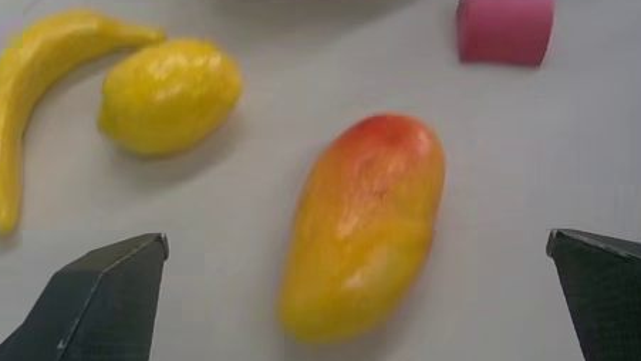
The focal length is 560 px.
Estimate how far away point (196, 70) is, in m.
0.263
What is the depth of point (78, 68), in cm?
31.0
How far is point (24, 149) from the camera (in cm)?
28.4
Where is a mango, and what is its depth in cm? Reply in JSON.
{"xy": [363, 223], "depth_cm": 21.5}
